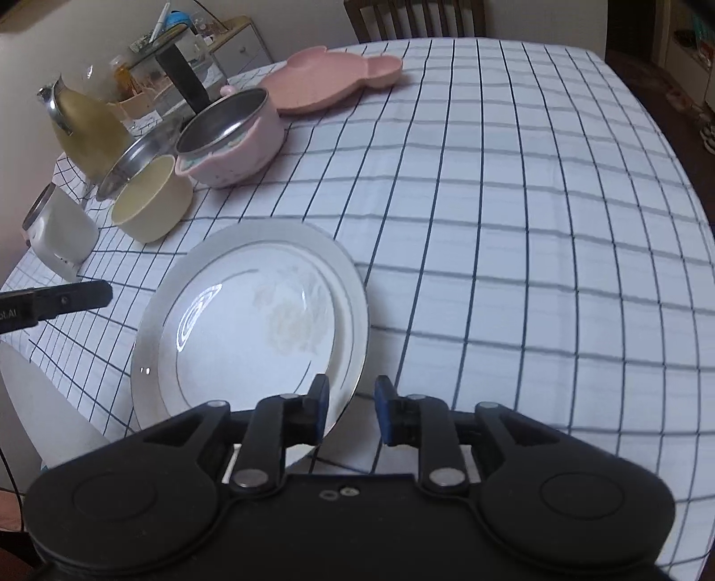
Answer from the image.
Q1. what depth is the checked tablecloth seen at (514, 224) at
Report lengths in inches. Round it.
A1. About 9 in.

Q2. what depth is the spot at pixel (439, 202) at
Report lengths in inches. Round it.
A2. About 10 in.

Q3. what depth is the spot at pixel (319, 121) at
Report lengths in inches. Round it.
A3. About 14 in.

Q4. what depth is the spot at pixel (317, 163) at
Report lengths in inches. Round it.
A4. About 13 in.

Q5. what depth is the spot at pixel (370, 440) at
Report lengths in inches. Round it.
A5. About 7 in.

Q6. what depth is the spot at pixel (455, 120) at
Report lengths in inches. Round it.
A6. About 12 in.

